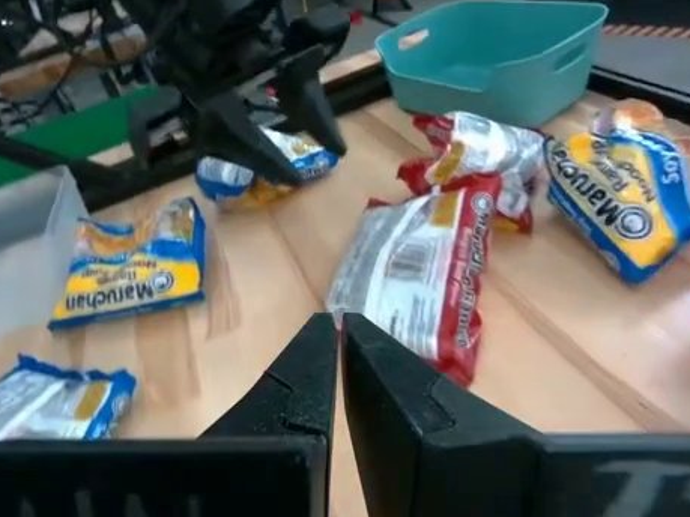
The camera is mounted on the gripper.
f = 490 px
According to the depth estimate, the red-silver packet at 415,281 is 31 centimeters from the camera.
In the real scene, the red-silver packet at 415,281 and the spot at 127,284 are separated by 23 centimeters, point to point.
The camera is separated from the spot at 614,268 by 33 centimeters.
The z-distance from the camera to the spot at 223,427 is 6 centimeters.
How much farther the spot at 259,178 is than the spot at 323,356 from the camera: 38 centimeters.
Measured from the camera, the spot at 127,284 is 38 centimeters away.
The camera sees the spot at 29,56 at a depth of 138 centimeters.
